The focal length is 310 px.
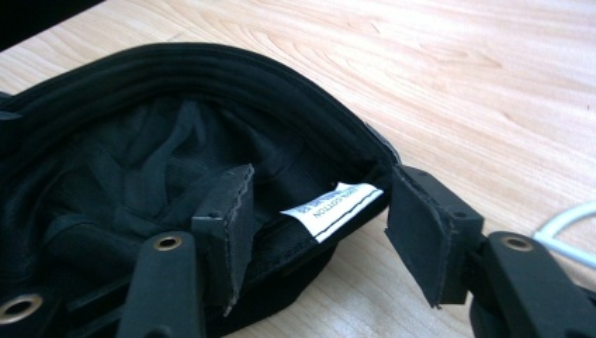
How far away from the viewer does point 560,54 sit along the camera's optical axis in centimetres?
22.3

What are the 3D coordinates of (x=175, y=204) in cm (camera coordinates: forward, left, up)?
(16.2, 6.5, -1.9)

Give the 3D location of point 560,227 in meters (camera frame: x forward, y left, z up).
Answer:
(0.143, -0.124, -0.028)

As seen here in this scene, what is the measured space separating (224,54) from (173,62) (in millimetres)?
37

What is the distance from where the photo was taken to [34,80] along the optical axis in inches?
10.67

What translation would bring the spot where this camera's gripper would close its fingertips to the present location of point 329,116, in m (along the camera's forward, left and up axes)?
(0.030, -0.006, 0.031)

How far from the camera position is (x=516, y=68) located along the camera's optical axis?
0.218 meters

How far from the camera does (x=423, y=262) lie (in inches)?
3.15

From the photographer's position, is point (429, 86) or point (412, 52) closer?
point (429, 86)

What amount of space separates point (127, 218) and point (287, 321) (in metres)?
0.100

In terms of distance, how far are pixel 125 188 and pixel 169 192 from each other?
0.030 metres

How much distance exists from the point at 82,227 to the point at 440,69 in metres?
0.244

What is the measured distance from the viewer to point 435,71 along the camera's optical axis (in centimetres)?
22.5

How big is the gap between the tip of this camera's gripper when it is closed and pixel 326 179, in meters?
0.050

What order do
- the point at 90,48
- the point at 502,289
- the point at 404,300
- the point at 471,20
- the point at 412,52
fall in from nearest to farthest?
the point at 502,289 → the point at 404,300 → the point at 412,52 → the point at 471,20 → the point at 90,48

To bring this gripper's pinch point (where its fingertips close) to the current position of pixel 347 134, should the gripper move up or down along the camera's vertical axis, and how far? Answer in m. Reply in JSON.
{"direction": "up", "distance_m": 0.021}

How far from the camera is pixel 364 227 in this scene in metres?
0.156

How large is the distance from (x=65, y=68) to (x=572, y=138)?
1.294 ft

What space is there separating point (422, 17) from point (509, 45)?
75mm

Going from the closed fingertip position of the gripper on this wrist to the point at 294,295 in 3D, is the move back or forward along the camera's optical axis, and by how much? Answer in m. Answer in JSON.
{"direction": "forward", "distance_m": 0.019}

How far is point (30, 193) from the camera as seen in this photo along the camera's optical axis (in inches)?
6.79

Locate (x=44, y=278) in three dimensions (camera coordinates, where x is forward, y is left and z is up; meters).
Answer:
(0.141, 0.118, -0.051)

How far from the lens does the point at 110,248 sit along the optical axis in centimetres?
13.2

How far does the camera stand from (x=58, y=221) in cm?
15.0

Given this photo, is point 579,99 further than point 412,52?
No

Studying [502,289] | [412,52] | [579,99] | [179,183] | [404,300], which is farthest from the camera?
[412,52]

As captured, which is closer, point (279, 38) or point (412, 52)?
point (412, 52)
